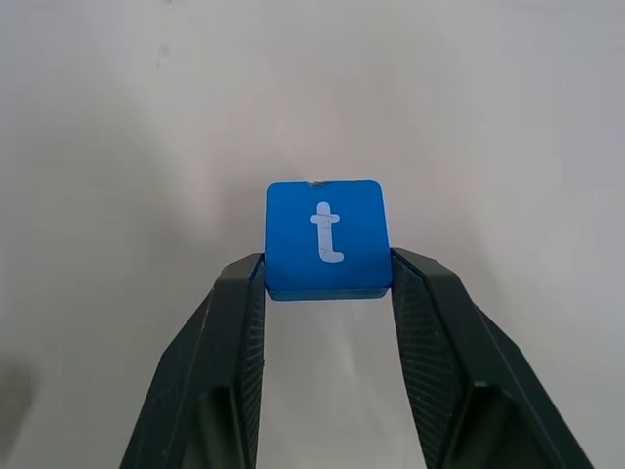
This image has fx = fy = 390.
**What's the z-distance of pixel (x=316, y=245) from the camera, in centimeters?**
The depth is 9.8 cm.

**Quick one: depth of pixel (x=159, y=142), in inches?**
The camera is 6.7 in from pixel (x=159, y=142).

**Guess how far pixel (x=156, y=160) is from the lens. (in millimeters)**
Looks like 166 mm.

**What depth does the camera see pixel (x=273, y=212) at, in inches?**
4.1 in or so.

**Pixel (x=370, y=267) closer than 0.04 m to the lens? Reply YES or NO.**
NO

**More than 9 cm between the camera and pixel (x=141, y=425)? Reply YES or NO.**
NO

